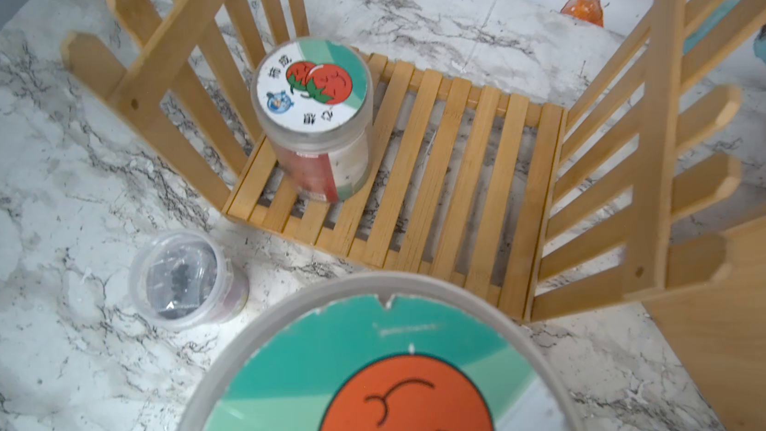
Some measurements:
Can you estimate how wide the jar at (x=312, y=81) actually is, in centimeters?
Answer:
7.6 cm
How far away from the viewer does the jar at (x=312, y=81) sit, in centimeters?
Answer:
21.2 cm
